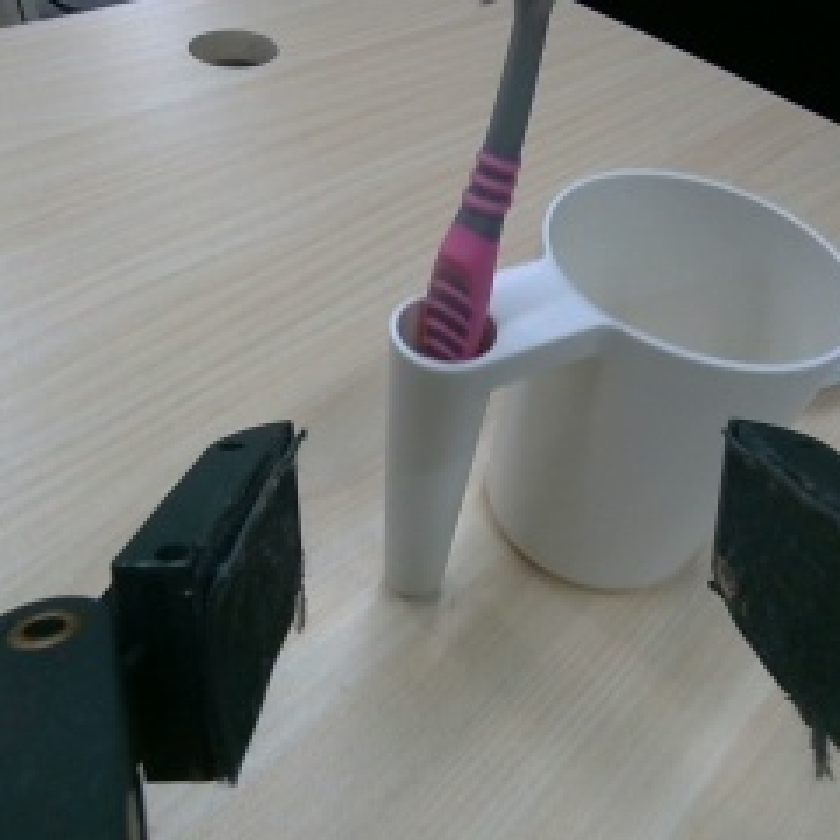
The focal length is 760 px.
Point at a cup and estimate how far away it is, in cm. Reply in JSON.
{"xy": [680, 316], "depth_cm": 22.5}
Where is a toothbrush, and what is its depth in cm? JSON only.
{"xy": [460, 295], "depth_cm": 14.1}
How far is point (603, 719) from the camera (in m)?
0.20
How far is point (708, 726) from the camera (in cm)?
20.4
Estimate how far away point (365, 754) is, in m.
0.19
